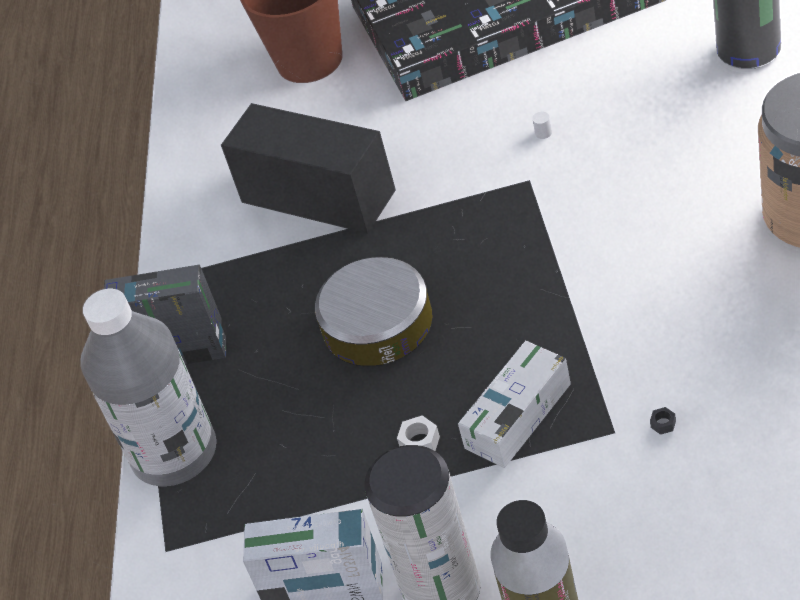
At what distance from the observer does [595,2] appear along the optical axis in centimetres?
152.8

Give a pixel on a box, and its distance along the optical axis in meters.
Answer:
[314, 558], 1.171 meters

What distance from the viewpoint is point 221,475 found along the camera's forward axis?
1306 millimetres

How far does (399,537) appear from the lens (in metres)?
1.115

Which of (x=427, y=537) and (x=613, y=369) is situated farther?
(x=613, y=369)

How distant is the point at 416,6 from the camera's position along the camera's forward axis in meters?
1.562

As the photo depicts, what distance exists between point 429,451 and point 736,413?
0.258 meters

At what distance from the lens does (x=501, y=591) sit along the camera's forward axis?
113.4cm

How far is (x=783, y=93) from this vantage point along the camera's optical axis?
1296 mm

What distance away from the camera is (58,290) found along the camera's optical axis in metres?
2.736

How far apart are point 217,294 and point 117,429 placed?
0.630ft

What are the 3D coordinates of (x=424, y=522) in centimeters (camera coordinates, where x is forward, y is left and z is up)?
(110.2, -1.5, -13.6)

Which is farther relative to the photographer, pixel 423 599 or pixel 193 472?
pixel 193 472

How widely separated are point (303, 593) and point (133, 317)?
0.718 ft

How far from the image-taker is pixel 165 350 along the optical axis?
4.052ft

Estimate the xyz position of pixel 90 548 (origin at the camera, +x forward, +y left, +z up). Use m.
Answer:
(2.405, 0.412, -0.331)

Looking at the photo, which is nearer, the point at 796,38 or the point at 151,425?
the point at 151,425

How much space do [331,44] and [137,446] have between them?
1.456 ft
